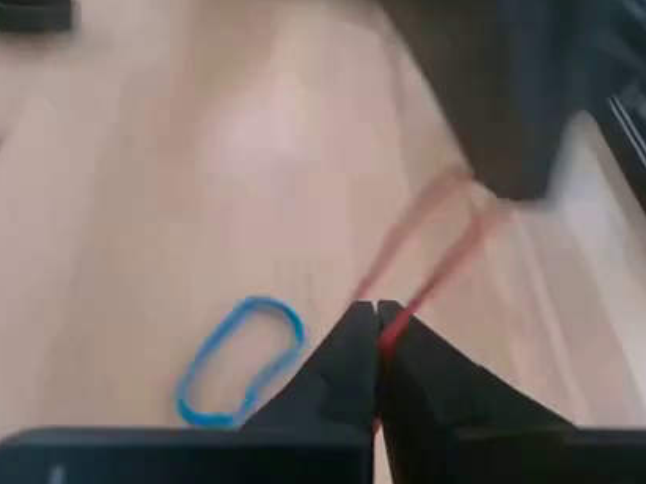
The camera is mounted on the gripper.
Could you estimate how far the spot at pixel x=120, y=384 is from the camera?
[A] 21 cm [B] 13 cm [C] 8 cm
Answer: A
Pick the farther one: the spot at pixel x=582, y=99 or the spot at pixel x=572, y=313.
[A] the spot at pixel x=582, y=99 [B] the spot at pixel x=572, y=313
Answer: B
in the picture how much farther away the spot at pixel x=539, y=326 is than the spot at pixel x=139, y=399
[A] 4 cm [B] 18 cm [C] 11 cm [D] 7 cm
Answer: C
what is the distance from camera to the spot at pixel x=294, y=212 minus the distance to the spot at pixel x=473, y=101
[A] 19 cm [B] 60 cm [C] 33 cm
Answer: A
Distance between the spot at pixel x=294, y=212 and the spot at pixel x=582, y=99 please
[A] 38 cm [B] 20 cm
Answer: B
